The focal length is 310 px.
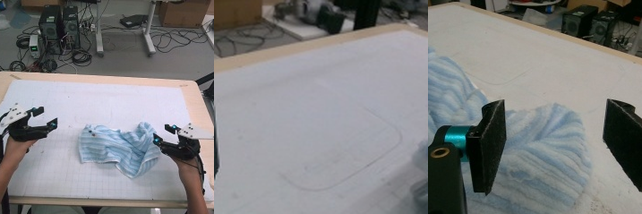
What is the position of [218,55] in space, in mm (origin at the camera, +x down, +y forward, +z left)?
(-333, 1933, 663)

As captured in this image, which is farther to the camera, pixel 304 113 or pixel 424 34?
pixel 424 34

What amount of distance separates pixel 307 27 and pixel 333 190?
236.6 centimetres

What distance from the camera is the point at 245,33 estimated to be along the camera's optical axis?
233.0cm

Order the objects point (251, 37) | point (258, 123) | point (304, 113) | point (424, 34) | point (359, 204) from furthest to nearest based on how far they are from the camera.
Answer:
point (251, 37)
point (424, 34)
point (304, 113)
point (258, 123)
point (359, 204)

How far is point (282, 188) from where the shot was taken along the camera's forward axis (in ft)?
0.80

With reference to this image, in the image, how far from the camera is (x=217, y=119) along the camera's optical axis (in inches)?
12.10

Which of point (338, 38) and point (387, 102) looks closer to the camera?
point (387, 102)

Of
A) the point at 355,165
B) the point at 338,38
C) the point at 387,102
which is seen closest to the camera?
the point at 355,165

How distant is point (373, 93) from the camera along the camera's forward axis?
39.8 centimetres

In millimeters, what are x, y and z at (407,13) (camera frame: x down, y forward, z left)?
(-961, 3211, -879)

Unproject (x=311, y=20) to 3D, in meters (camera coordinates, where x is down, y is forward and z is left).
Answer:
(-0.712, 2.516, 0.080)

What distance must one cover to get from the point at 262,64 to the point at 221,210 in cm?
25.7

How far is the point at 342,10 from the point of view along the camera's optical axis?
3.06 m

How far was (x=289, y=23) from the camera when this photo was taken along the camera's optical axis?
2.54 m

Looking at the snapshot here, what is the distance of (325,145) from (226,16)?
2.25 meters

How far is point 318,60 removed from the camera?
470 mm

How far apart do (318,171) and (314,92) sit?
13.7cm

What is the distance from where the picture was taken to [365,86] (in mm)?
413

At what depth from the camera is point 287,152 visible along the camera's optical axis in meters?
0.28

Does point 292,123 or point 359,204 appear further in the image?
point 292,123

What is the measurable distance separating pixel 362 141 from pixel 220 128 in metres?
0.14

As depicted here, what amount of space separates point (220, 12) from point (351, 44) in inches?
77.95
